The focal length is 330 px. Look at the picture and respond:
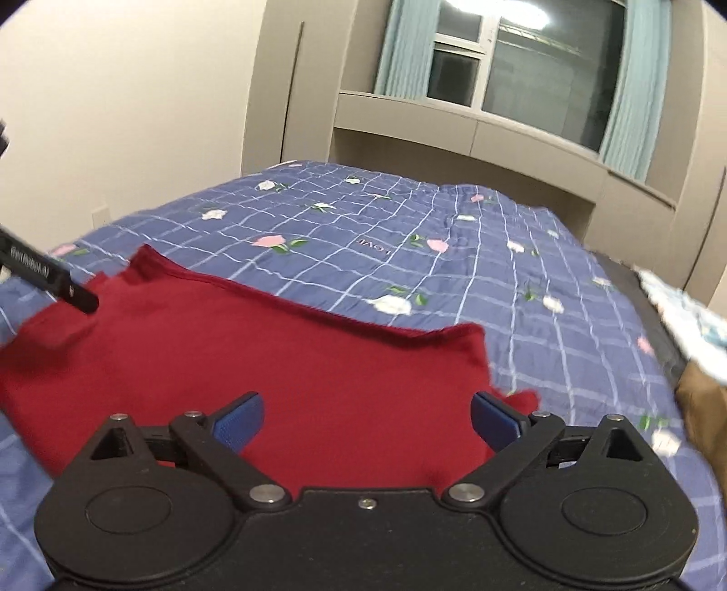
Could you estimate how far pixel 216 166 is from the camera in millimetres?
1530

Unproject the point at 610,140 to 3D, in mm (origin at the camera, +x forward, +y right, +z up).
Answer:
(1389, 1392, 981)

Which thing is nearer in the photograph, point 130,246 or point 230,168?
point 130,246

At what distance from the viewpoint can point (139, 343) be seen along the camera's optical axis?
0.722 ft

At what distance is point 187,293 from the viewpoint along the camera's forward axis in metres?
0.301

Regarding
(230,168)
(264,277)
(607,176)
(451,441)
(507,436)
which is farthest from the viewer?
(230,168)

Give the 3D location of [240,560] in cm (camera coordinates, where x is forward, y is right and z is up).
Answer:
(3.8, -1.9, -3.7)

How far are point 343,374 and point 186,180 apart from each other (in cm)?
154.7

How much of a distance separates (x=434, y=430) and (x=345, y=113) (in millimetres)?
1623

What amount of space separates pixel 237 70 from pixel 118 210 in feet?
3.086

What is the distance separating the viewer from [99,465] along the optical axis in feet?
0.168

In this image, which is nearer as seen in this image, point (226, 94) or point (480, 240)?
point (480, 240)

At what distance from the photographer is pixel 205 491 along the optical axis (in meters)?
0.052

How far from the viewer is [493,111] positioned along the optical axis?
1.785 metres

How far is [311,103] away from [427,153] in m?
0.635

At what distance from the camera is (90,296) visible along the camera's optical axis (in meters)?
0.196

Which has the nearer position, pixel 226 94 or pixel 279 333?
pixel 279 333

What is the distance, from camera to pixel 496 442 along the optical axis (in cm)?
10.6

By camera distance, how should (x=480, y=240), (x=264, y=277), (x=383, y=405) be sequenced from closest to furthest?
(x=383, y=405)
(x=264, y=277)
(x=480, y=240)

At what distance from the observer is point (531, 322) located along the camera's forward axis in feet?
1.279

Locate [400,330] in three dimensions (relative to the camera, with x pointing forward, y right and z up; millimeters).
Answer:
(301, 29, -16)

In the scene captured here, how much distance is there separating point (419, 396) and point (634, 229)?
1666 mm

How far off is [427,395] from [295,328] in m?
0.129
